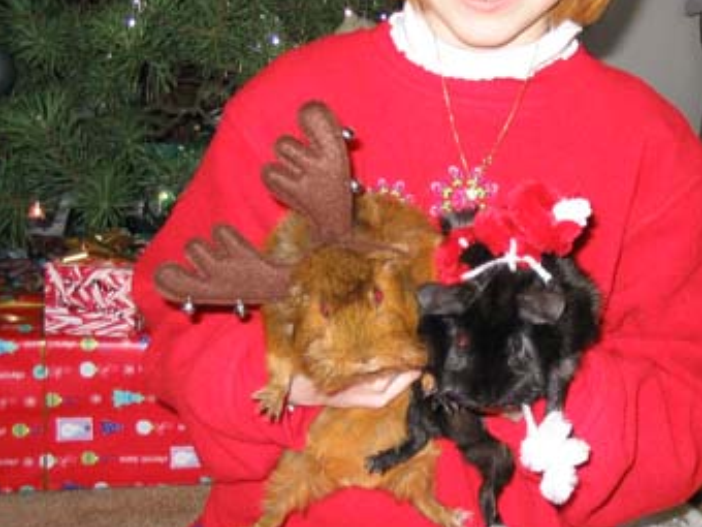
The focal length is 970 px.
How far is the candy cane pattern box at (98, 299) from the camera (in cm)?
158.9
